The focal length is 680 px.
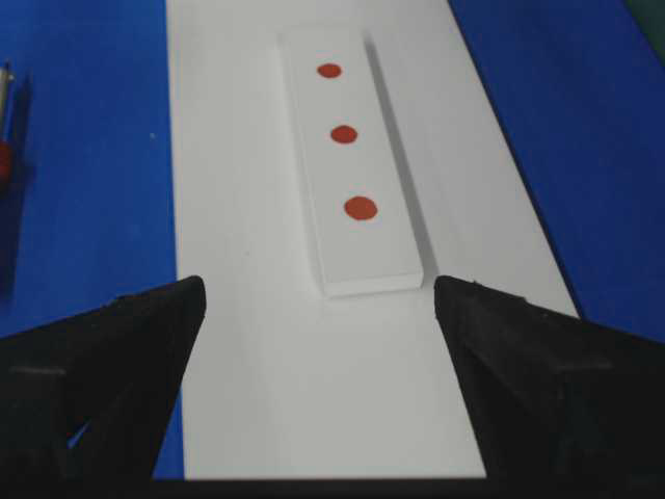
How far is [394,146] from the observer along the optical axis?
1.495 ft

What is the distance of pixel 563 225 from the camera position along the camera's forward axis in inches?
16.50

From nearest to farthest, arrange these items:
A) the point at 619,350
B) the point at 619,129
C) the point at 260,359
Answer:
the point at 619,350 → the point at 260,359 → the point at 619,129

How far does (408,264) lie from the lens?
374 mm

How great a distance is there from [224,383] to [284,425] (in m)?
0.040

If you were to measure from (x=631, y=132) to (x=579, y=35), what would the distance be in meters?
0.108

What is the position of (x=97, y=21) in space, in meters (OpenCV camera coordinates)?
(-0.185, -0.191, 0.541)

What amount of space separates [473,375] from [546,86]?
15.95 inches

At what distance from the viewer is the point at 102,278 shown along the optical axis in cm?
39.8

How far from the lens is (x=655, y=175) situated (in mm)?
440

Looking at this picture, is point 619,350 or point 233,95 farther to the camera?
point 233,95

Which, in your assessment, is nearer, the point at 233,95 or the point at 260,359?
the point at 260,359

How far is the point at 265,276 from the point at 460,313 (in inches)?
10.52

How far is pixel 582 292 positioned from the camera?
390mm

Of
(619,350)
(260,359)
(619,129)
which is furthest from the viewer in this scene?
(619,129)

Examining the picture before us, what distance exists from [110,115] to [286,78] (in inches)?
5.02

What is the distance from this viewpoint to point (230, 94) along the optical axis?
48.9 cm

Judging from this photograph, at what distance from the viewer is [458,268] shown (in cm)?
39.6

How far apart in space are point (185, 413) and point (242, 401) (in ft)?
0.098

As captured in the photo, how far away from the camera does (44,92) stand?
49.4 centimetres

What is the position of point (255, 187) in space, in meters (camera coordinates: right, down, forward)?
(-0.047, -0.046, 0.437)

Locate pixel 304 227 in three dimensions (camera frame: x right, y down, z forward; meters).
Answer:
(-0.014, -0.020, 0.417)

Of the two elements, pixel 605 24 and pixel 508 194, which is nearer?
pixel 508 194
